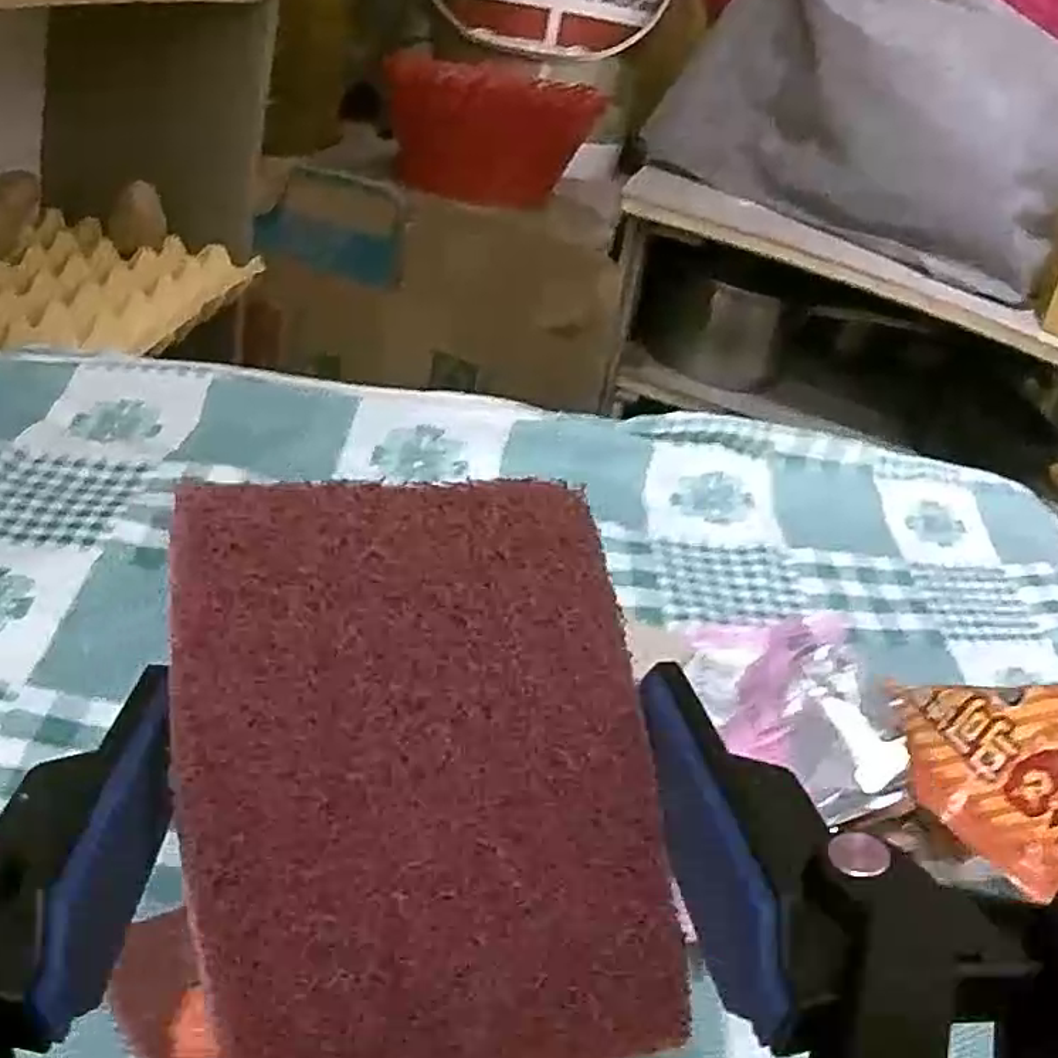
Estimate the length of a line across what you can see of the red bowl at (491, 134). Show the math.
Real size ≈ 18.5 cm
Opposite edges: (392, 118), (579, 146)
Size in pixels = √((579 - 392)² + (146 - 118)²) = 189 px
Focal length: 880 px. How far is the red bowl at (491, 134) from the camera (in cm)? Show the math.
Distance from the camera = focal length · real size / size in pixels = 880 · 18.5 / 189 = 86.1 cm
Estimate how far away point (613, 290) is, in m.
0.720
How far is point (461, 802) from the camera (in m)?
0.098
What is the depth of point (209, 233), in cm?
82.2
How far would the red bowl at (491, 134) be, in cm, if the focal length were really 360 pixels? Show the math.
Distance from the camera = focal length · real size / size in pixels = 360 · 18.5 / 189 = 35.2 cm
